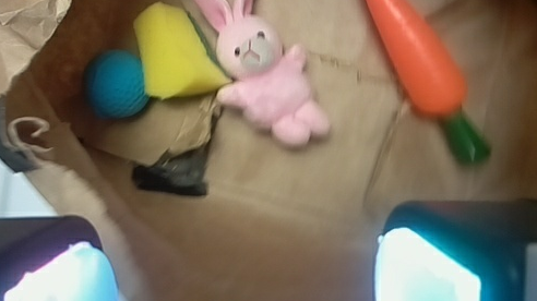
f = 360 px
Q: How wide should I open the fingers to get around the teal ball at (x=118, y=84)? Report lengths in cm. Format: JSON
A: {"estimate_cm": 3.4}
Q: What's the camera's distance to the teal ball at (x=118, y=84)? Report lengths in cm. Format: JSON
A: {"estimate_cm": 20.7}
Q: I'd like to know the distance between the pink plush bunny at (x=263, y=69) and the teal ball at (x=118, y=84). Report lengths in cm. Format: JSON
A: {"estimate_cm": 8.3}
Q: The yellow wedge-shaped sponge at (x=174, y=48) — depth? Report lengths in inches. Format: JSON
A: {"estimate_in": 7.7}
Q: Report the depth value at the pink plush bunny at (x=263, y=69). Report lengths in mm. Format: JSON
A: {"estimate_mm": 195}
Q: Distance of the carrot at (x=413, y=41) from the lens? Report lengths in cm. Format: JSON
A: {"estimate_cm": 19.2}
